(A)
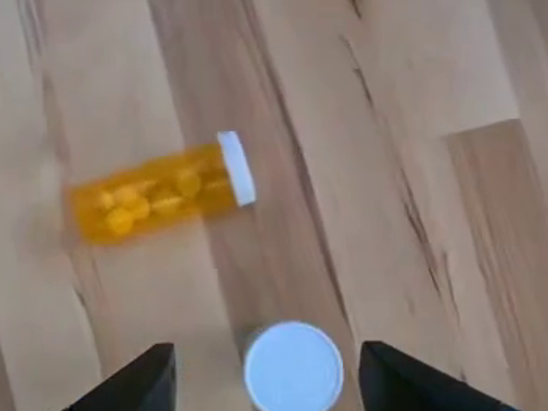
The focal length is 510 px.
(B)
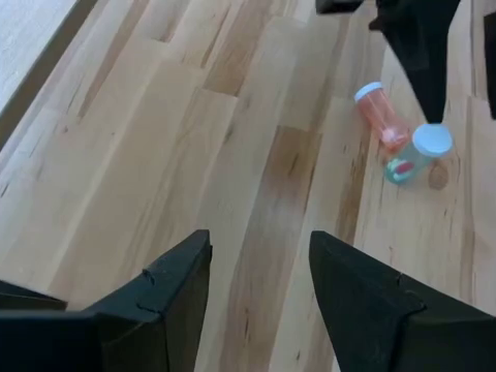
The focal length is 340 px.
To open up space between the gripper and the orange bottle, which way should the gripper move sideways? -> left
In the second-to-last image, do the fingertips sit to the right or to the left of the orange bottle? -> right
